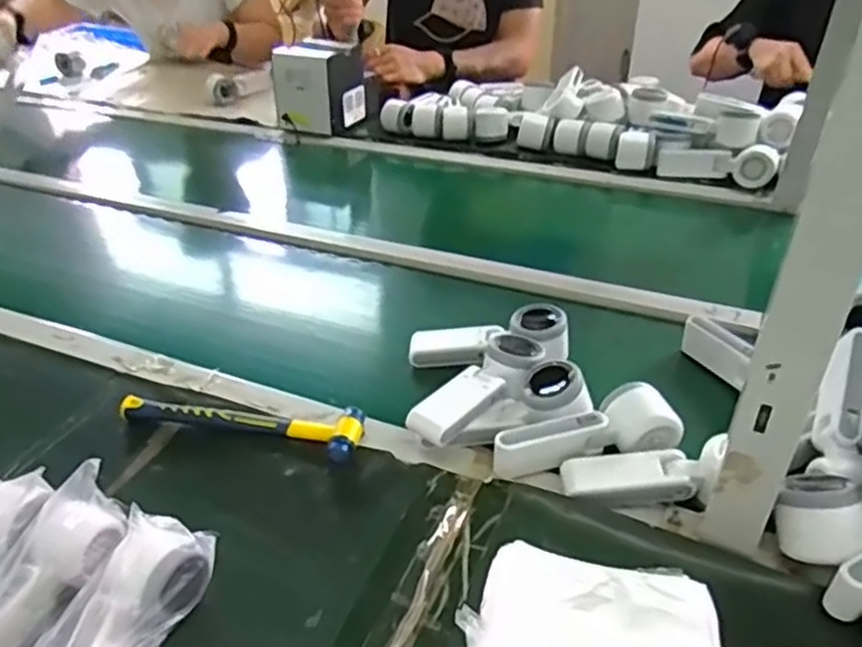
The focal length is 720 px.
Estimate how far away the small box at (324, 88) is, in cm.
136.3
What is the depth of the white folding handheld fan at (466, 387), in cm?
68.8
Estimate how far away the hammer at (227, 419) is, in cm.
70.5
